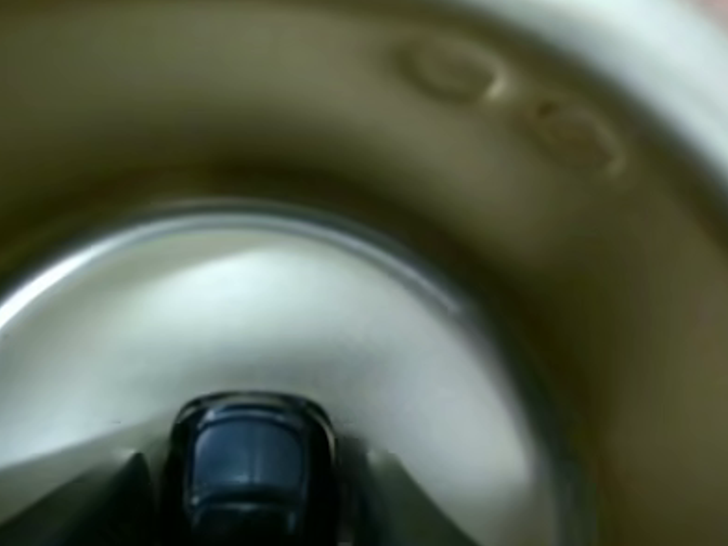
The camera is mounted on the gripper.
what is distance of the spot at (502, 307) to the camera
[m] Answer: About 0.13 m
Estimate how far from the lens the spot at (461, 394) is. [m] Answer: About 0.13 m
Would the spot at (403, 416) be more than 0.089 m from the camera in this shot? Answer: Yes
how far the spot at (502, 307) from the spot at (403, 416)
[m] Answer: About 0.03 m
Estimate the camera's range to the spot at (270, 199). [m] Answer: About 0.13 m
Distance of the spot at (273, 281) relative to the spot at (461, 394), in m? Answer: About 0.04 m
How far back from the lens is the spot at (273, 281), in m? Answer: About 0.13 m
